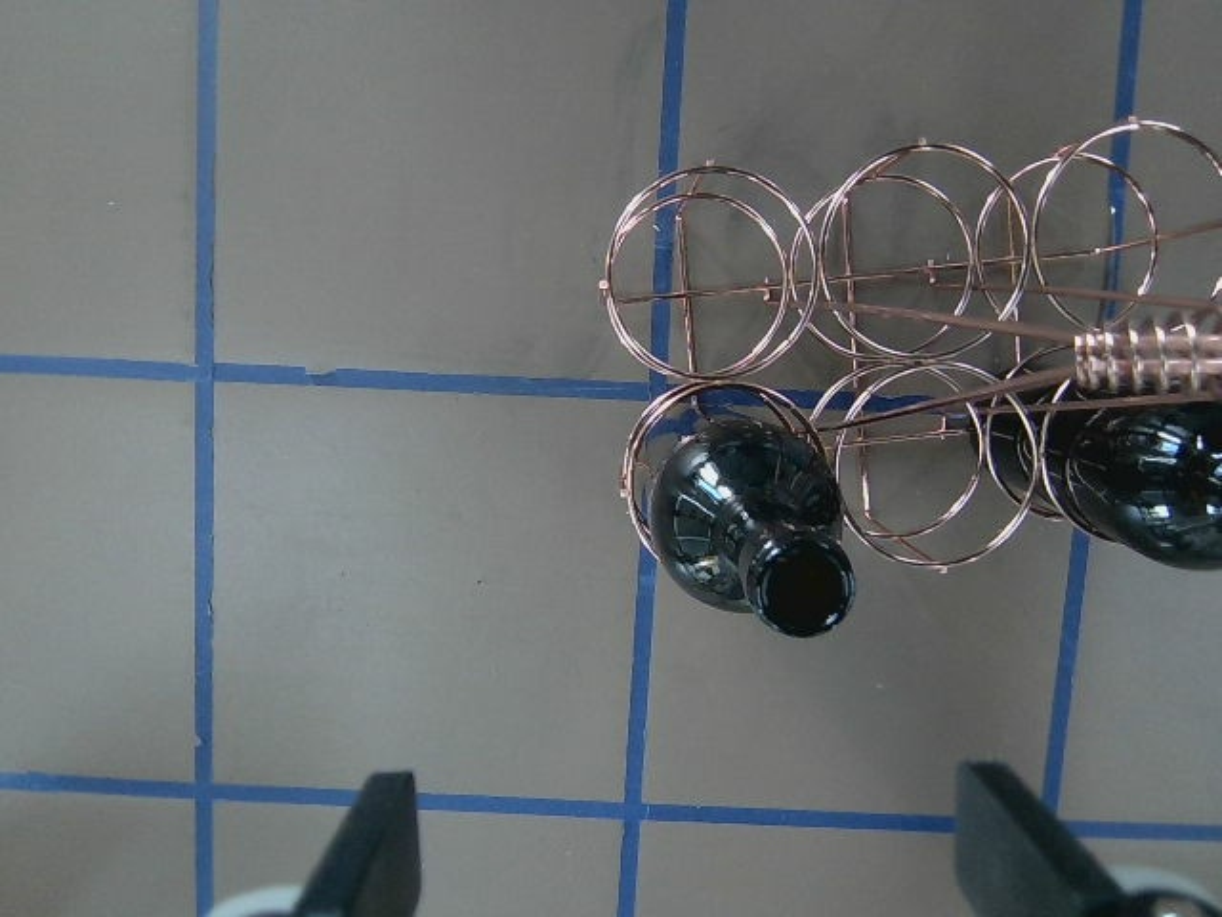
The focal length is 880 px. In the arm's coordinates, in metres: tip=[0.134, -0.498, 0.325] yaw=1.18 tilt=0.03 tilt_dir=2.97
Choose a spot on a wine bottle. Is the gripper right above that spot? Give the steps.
Wine bottle: pixel (745, 501)
Going straight down, the gripper lands at: (644, 529)
Error right in the picture ≈ 0.031 m
Error up in the picture ≈ 0.034 m
Picture right, in the arm's axes = (cos(yaw), sin(yaw)) = (cos(1.18), sin(1.18)) = (0.381, 0.925)
Picture up, in the arm's axes = (-sin(yaw), cos(yaw)) = (-0.925, 0.381)
Move = error right × picture right + error up × picture up = 0.031 × (0.381, 0.925) + 0.034 × (-0.925, 0.381) = (-0.020, 0.042) m
New position = tip + move = (0.134, -0.498) + (-0.020, 0.042) = (0.114, -0.456) m
Distance to move = √((-0.020)² + 0.042²) = 0.047 m
Lined up (within 0.02 m)? 0.047 ≥ 0.02, so no
